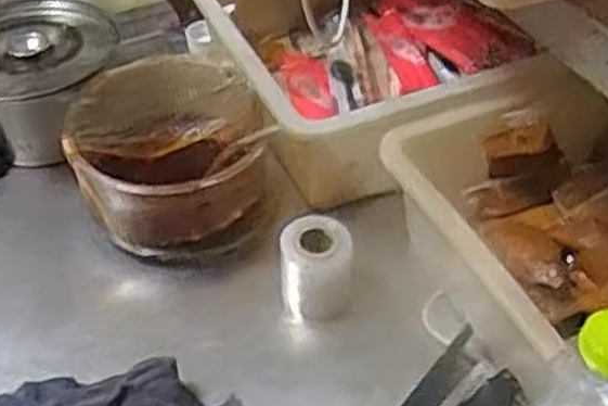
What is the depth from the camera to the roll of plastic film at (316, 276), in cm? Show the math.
Edge pixels: (316, 214), (316, 324)
Real size across the view ≈ 8.6 cm
Apparent size = 324 - 214 = 110 px
Focal length ≈ 870 px
Depth = focal length × real size / apparent size = 870 × 8.6 / 110 = 68.0 cm
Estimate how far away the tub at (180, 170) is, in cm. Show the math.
Edge pixels: (61, 132), (273, 132)
Real size across the view ≈ 18.5 cm
Apparent size = 273 - 61 = 212 px
Depth = focal length × real size / apparent size = 870 × 18.5 / 212 = 75.9 cm
